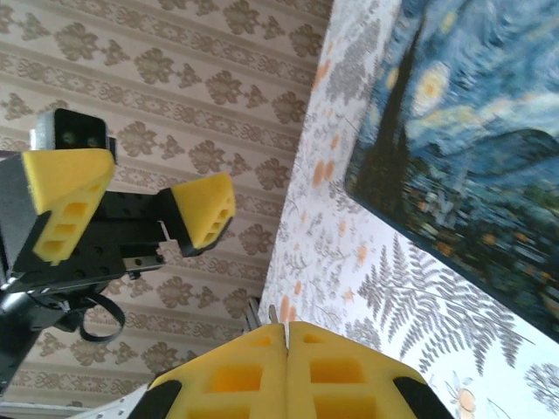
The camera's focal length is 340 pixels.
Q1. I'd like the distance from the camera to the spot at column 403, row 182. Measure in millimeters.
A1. 149

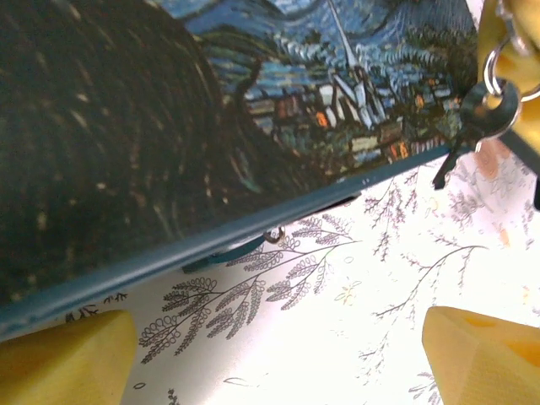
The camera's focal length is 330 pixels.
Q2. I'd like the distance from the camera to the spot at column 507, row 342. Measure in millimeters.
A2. 70

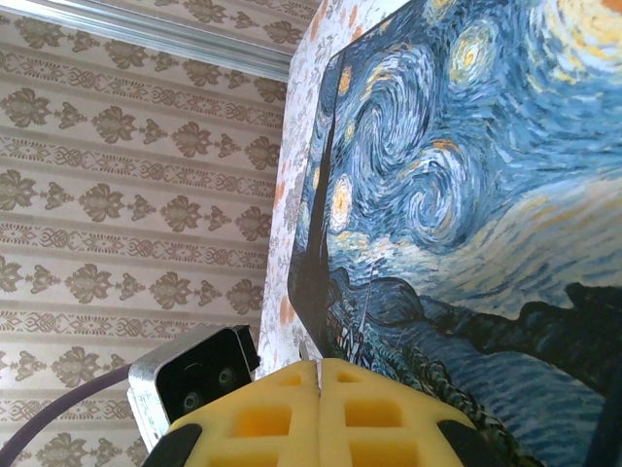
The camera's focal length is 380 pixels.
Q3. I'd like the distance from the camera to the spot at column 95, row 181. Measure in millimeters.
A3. 663

